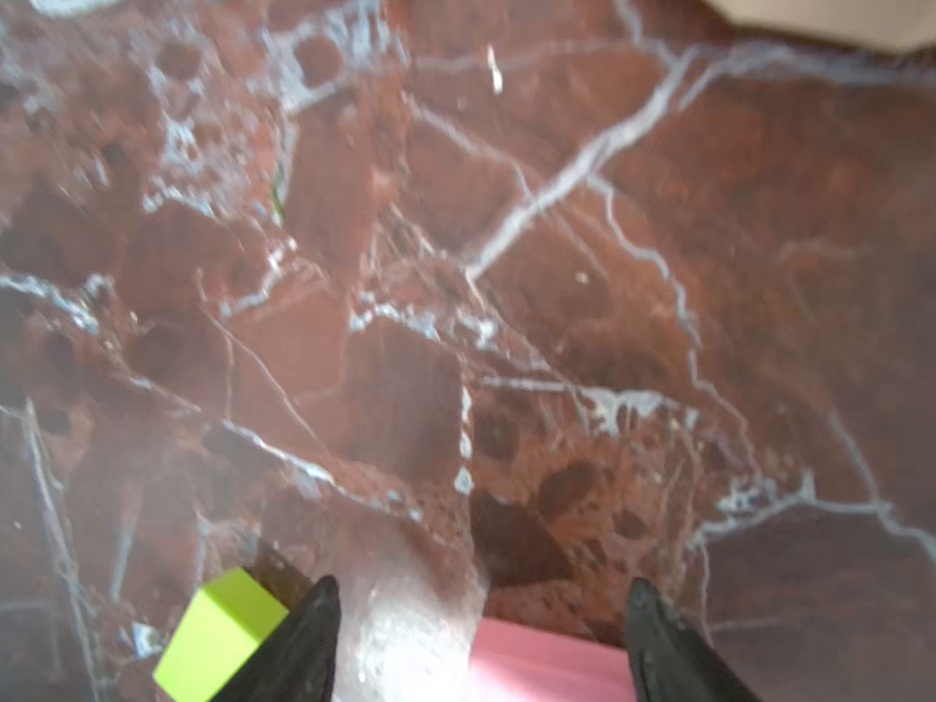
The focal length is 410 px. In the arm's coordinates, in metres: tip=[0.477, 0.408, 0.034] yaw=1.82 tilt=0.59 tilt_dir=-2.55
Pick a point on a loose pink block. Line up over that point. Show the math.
Loose pink block: at (546, 662)
Where the gripper would land: (490, 561)
Error right in the image ≈ 0.015 m
Error up in the image ≈ -0.016 m
Image right, in the arm's axes = (cos(yaw), sin(yaw)) = (cos(1.82), sin(1.82)) = (-0.247, 0.969)
Image up, in the arm's axes = (-sin(yaw), cos(yaw)) = (-0.969, -0.247)
Move = error right · image right + error up · image up = 0.015 · (-0.247, 0.969) + (-0.016) · (-0.969, -0.247) = (0.012, 0.018) m
Goal = tip + move = (0.477, 0.408) + (0.012, 0.018) = (0.489, 0.426) m
Distance to move = √(0.012² + 0.018²) = 0.022 m
Lined up before the move (within 0.02 m)? 0.022 ≥ 0.02, so no
